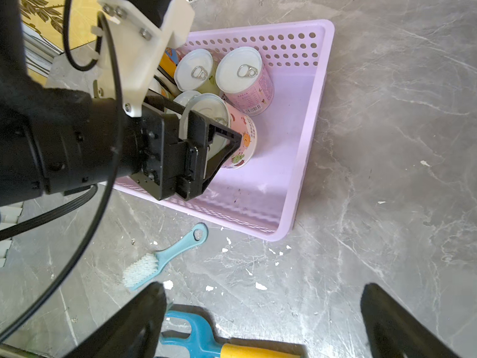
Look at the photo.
| the basket at [280, 154] left or right of hand | right |
